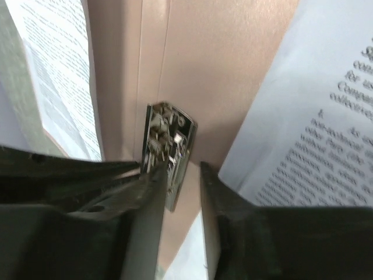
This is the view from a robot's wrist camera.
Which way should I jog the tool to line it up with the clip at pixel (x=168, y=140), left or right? left
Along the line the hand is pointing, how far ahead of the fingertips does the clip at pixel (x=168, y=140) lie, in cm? 2.0
